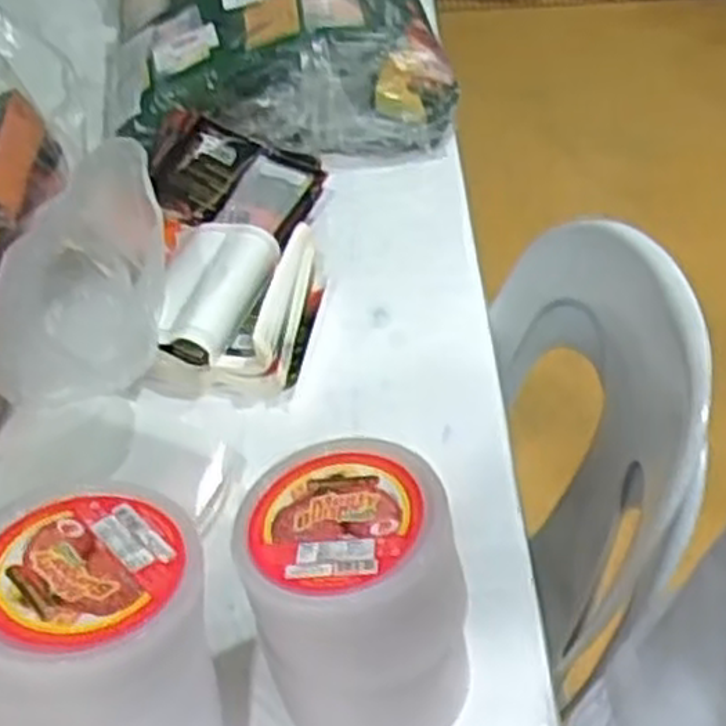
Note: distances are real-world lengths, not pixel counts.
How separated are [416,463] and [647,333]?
27.4 cm

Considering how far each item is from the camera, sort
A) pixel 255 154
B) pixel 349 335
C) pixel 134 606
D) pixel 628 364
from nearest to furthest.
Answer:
pixel 134 606
pixel 628 364
pixel 349 335
pixel 255 154

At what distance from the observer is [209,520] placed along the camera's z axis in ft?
2.486

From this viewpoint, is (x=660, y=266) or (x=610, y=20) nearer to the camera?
(x=660, y=266)

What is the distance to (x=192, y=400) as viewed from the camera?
88.1 centimetres

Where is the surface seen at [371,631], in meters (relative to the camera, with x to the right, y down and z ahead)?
(0.005, 0.143, 0.555)

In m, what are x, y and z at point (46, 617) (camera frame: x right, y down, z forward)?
(-0.146, 0.118, 0.490)

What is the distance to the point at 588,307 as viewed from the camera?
2.917 feet

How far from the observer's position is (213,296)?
0.888 m

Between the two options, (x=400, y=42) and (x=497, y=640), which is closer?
(x=497, y=640)

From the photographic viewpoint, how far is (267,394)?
0.863m

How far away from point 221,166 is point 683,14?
6.886ft

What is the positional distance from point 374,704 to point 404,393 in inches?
13.12

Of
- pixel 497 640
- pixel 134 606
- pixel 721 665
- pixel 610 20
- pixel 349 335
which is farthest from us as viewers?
pixel 610 20

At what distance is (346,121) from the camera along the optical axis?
1.087 meters

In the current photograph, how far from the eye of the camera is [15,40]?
1025mm

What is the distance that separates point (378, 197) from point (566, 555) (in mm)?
414

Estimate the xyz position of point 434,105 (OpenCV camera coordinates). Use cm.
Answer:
(7.6, -27.2, 108.6)

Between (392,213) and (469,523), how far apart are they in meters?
0.415

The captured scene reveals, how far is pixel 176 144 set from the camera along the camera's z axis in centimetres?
105.4

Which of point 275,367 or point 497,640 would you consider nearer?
point 497,640

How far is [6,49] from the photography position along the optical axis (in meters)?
1.019

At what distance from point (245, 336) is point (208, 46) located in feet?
1.209
